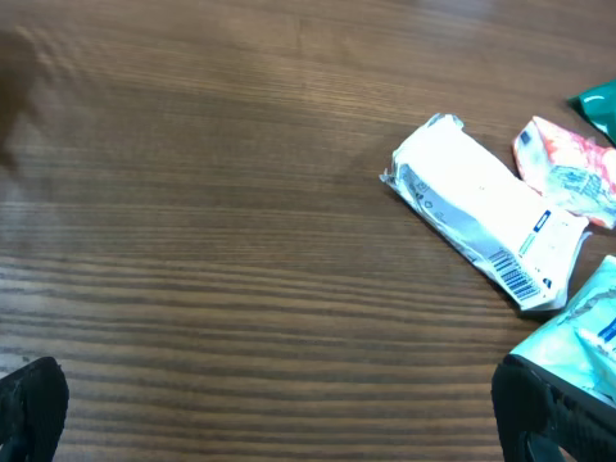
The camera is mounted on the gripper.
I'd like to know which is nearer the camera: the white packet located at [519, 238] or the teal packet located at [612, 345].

The teal packet is closest.

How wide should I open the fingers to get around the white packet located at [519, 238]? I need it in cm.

roughly 5.9 cm

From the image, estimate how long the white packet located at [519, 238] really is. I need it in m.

close to 0.118 m

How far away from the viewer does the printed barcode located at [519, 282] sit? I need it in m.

About 0.231 m.

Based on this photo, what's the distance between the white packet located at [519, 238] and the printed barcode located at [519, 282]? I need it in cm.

Just about 2.5 cm.

